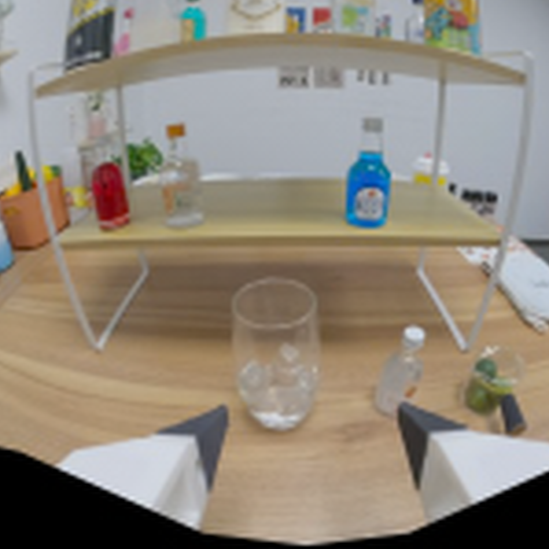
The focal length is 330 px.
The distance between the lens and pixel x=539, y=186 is 1.906 meters.
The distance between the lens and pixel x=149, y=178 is 0.709 meters.
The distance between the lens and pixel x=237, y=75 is 1.733 meters.
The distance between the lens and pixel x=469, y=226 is 0.289 meters.
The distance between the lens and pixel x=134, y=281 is 0.518 meters.
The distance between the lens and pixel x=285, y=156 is 1.998 meters.
